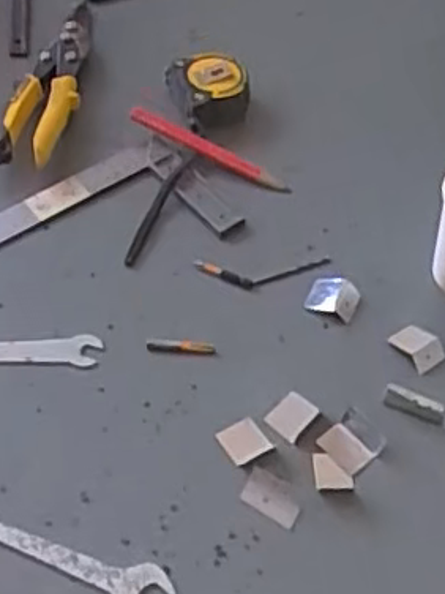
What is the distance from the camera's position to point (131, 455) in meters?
0.61

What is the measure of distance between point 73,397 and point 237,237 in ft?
0.62

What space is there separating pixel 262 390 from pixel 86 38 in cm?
40.7

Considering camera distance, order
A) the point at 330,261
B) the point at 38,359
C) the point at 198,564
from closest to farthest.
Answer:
the point at 198,564 < the point at 38,359 < the point at 330,261

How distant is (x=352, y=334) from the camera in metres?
0.68

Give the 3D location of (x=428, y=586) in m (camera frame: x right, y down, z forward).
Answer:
(0.123, 0.173, 0.565)

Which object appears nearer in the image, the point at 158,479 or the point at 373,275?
the point at 158,479

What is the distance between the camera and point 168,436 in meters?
0.62

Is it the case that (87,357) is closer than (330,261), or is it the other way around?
(87,357)

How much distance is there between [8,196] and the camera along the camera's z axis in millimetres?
742

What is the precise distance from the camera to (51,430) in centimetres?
61.5

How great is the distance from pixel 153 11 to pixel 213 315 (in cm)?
44.6

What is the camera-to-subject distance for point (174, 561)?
1.848ft

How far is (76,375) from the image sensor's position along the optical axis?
64.3cm

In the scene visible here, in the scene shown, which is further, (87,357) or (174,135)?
(174,135)

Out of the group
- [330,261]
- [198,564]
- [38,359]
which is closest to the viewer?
[198,564]

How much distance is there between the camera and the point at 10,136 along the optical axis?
0.75 metres

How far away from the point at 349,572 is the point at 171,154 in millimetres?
371

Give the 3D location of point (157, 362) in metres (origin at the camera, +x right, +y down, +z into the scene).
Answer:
(-0.047, 0.046, 0.650)

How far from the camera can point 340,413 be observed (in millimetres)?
633

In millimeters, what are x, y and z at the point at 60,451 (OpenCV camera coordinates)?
(-107, 101, 604)

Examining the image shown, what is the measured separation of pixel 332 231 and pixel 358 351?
0.11 metres

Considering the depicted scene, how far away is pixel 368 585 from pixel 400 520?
0.167 feet
